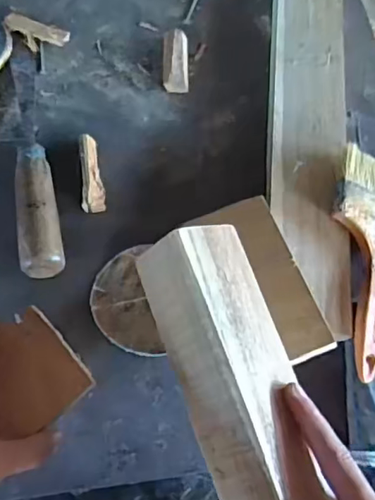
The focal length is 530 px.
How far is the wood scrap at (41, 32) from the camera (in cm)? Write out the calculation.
Endpoints: (3, 19), (68, 42)
Physical size ≈ 6.7 cm
Size in the image = sqrt((68 - 3)^2 + (42 - 19)^2) = 69 px
Distance from the camera = focal length * physical size / size in the image = 530 * 6.7 / 69 = 51.5 cm
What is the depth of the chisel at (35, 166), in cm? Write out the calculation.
Endpoints: (11, 59), (45, 279)
Physical size ≈ 18.9 cm
Size in the image = sqrt((45 - 11)^2 + (279 - 59)^2) = 223 px
Distance from the camera = focal length * physical size / size in the image = 530 * 18.9 / 223 = 44.9 cm
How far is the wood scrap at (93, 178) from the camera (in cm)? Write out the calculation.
Endpoints: (90, 135), (93, 213)
Physical size ≈ 6.8 cm
Size in the image = sqrt((93 - 90)^2 + (213 - 135)^2) = 78 px
Distance from the camera = focal length * physical size / size in the image = 530 * 6.8 / 78 = 46.2 cm
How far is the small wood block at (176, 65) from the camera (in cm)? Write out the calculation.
Endpoints: (175, 28), (175, 93)
Physical size ≈ 6.2 cm
Size in the image = 93 - 28 = 65 px
Distance from the camera = focal length * physical size / size in the image = 530 * 6.2 / 65 = 50.6 cm
